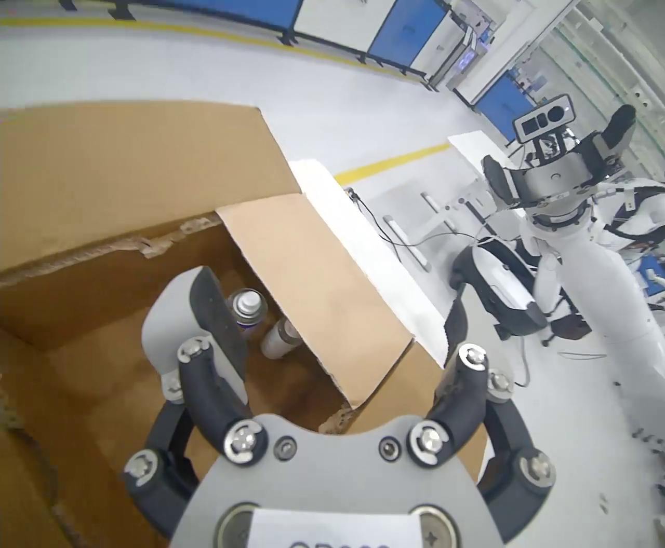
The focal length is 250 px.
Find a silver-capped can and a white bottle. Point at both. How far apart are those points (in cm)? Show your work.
Silver-capped can: pixel (248, 306), depth ≈ 27.0 cm
White bottle: pixel (277, 337), depth ≈ 29.4 cm
Offset across the image ≈ 4.8 cm
Depth offset = 29.4 − 27.0 = 2.4 cm
Total distance = √(offset across the image² + depth offset²) = √(4.8² + 2.4²) = 5.4 cm
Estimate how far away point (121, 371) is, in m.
0.261
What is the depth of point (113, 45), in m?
1.273
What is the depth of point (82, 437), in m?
0.213
